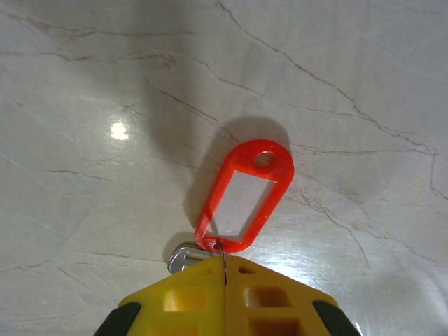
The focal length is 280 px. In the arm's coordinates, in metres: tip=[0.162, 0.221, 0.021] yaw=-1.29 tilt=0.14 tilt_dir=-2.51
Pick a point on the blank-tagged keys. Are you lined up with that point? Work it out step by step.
Blank-tagged keys: at (241, 199)
Spot straight below the gripper: (223, 244)
Error right in the image ≈ 0.006 m
Error up in the image ≈ 0.021 m
Image right, in the arm's axes = (cos(yaw), sin(yaw)) = (cos(-1.29), sin(-1.29)) = (0.277, -0.961)
Image up, in the arm's axes = (-sin(yaw), cos(yaw)) = (0.961, 0.277)
Move = error right * image right + error up * image up = 0.006 * (0.277, -0.961) + 0.021 * (0.961, 0.277) = (0.022, 0.000) m
Goal = tip + move = (0.162, 0.221) + (0.022, 0.000) = (0.184, 0.221) m
Distance to move = sqrt(0.022^2 + 0.000^2) = 0.022 m
Lined up (within 0.02 m)? 0.022 >= 0.02, so no
